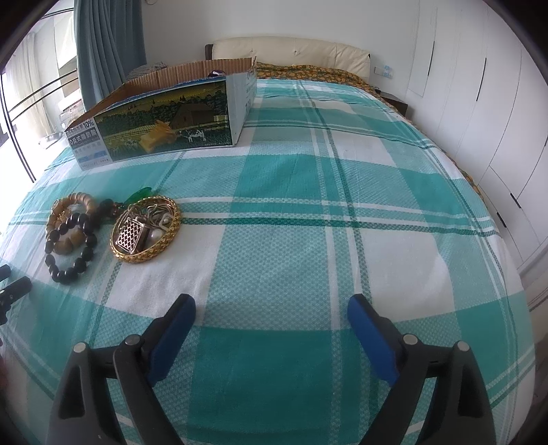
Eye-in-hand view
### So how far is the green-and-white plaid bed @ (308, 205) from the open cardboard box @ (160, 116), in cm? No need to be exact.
19 centimetres

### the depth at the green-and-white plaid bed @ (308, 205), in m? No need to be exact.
0.16 metres

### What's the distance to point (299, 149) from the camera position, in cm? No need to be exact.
22 centimetres

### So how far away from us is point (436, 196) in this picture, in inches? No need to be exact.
7 inches

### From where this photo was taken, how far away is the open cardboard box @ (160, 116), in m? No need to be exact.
0.18 metres

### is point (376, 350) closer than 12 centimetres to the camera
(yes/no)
Yes

